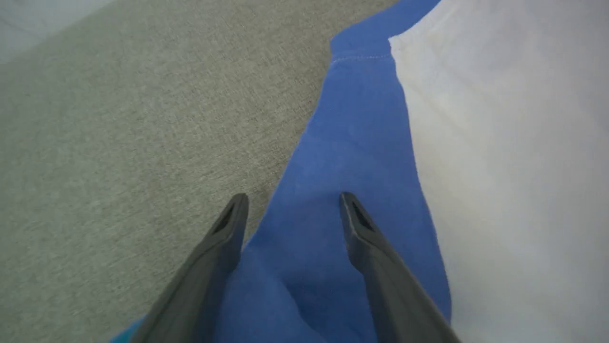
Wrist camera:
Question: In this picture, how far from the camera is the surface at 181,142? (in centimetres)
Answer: 13.3 centimetres

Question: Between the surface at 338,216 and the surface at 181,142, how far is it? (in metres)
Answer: 0.098 metres

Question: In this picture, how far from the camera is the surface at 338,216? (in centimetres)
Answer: 11.0 centimetres

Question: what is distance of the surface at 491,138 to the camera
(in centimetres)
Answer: 12.0 centimetres

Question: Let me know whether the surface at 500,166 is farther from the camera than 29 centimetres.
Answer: no

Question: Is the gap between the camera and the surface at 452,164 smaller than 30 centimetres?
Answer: yes

